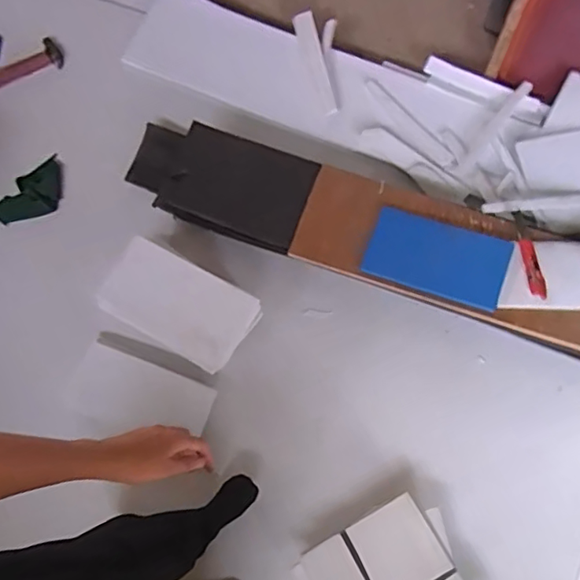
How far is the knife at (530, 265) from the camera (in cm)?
111.7
